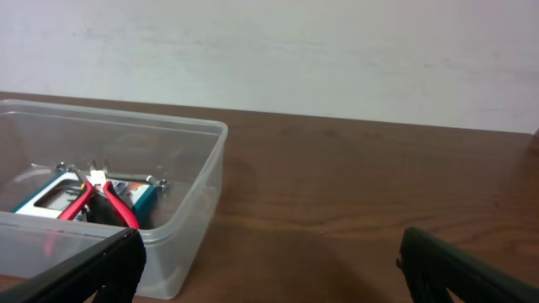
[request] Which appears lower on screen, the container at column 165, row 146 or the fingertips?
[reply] the fingertips
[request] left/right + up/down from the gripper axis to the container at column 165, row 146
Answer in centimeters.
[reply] 13.3 centimeters left, 7.2 centimeters down
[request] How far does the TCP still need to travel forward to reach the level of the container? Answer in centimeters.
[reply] 25.1 centimeters
